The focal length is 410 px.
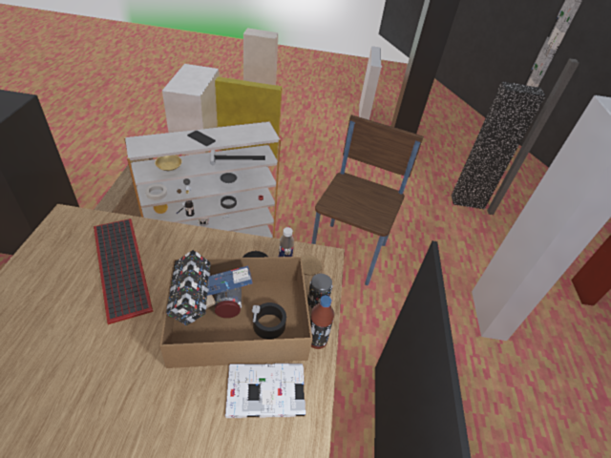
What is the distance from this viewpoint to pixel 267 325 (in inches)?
50.10

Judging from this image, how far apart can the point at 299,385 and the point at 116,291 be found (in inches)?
25.23

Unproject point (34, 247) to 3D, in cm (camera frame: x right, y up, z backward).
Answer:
(-92.5, -6.4, -140.5)

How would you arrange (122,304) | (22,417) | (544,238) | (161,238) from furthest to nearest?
(544,238)
(161,238)
(122,304)
(22,417)

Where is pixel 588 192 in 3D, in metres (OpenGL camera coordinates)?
(1.107, 0.144, -1.609)

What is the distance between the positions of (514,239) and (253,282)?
1.48 metres

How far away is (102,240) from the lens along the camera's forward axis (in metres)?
1.43

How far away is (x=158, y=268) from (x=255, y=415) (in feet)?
1.98

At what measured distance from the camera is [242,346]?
111.1 centimetres

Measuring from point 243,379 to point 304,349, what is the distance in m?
0.18

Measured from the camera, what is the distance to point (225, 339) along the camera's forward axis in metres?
1.23

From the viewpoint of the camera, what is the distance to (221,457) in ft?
3.29

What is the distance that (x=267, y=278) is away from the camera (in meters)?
1.39

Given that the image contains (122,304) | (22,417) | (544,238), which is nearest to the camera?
(22,417)

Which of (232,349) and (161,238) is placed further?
(161,238)

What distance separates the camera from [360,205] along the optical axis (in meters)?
2.36

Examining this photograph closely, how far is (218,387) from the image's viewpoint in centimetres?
112.2

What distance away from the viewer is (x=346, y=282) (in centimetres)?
253.5

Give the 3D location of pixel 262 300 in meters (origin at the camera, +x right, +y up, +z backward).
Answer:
(-0.141, -0.232, -1.339)

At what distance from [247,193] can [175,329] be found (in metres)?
1.43

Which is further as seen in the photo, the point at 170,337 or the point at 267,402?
the point at 170,337

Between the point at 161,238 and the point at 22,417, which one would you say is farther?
the point at 161,238

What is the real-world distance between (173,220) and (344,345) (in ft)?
3.86
